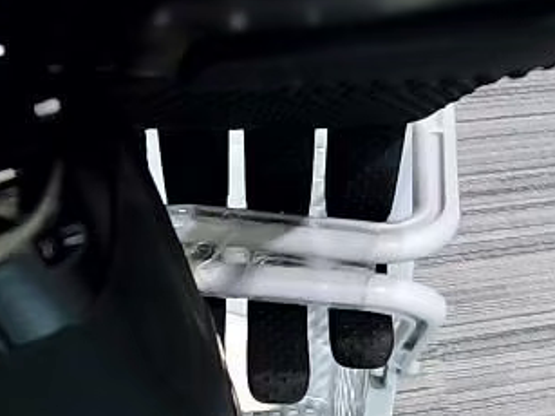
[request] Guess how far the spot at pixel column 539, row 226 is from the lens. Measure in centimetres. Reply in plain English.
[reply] Seen from the camera, the spot at pixel column 539, row 226 lies at a depth of 71.1 cm.
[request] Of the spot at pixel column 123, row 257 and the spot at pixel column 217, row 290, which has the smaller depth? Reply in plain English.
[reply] The spot at pixel column 123, row 257 and the spot at pixel column 217, row 290 differ in depth, and the closer of them is the spot at pixel column 123, row 257.
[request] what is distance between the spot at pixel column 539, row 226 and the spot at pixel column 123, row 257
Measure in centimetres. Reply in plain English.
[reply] Taking depth into account, the spot at pixel column 539, row 226 and the spot at pixel column 123, row 257 are 74.1 cm apart.
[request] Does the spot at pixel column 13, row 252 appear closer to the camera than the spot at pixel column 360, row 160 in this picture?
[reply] yes
